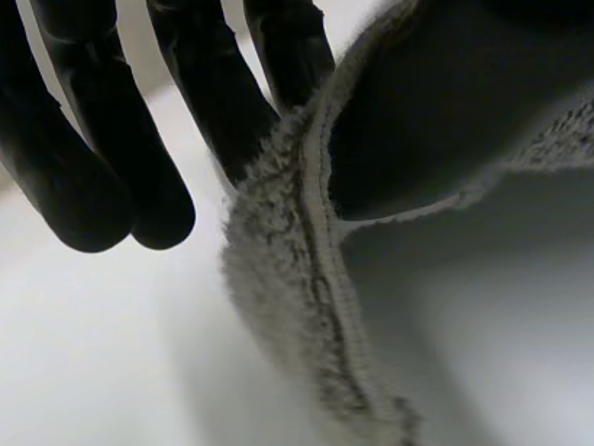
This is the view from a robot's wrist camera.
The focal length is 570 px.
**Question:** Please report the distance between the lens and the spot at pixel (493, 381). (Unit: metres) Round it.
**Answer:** About 0.22 m.

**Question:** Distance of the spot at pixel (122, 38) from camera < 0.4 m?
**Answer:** Nope.

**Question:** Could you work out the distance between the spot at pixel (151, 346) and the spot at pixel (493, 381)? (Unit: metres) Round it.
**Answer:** About 0.19 m.

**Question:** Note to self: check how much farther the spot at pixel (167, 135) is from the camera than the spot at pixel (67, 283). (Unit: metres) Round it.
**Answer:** About 0.10 m.

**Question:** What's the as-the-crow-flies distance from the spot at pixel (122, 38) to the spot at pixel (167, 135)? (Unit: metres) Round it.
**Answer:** About 0.13 m.

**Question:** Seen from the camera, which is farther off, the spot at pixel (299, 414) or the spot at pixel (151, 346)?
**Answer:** The spot at pixel (151, 346).

